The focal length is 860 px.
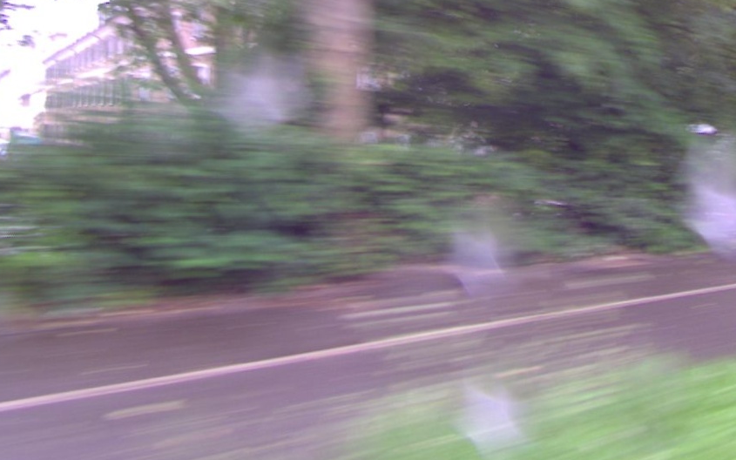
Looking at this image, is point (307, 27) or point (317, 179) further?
point (307, 27)

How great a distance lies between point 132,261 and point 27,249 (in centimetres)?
71

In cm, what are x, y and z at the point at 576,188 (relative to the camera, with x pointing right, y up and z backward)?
(217, 41, -882)

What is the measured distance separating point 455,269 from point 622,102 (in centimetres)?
299

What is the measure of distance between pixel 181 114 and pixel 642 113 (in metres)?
5.12

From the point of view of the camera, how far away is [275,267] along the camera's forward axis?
716 cm

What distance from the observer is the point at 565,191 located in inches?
347

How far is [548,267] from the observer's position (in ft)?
26.8

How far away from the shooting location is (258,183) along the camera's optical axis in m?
6.61

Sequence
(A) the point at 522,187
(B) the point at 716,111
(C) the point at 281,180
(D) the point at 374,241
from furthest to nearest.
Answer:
(B) the point at 716,111 → (A) the point at 522,187 → (D) the point at 374,241 → (C) the point at 281,180

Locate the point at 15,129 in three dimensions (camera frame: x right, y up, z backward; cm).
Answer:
(-242, 69, -632)

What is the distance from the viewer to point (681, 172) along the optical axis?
1016cm

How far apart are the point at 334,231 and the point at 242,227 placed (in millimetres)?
900

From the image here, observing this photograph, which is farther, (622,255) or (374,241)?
(622,255)

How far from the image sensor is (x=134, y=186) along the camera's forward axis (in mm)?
6171

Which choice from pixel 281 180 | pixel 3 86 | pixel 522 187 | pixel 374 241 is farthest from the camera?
pixel 522 187

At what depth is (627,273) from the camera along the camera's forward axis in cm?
800

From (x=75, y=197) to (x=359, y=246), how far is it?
7.60 feet

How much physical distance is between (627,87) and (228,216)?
14.2 feet

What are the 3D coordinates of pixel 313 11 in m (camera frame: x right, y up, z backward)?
(-0.48, 1.88, -7.71)

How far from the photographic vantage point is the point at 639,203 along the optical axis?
376 inches

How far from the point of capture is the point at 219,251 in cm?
635

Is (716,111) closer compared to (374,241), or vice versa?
(374,241)
